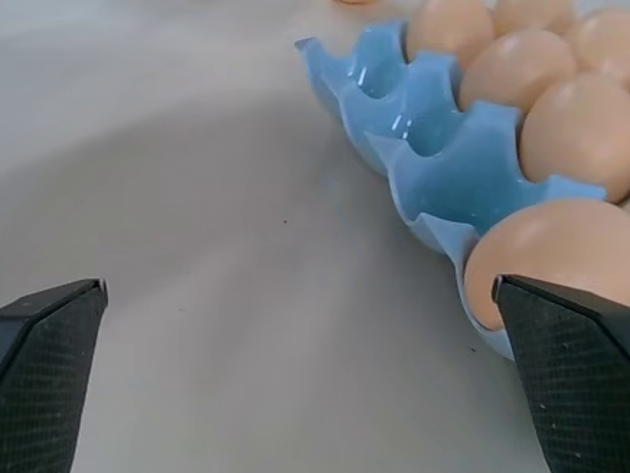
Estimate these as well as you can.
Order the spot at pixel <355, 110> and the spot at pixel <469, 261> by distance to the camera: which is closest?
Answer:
the spot at pixel <469, 261>
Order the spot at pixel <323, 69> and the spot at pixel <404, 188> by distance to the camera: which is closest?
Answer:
the spot at pixel <404, 188>
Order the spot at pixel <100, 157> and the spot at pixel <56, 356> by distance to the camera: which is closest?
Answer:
the spot at pixel <56, 356>
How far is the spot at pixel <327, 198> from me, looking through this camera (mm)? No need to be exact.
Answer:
247 mm
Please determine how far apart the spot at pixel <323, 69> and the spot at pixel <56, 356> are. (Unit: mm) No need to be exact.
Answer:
178 mm
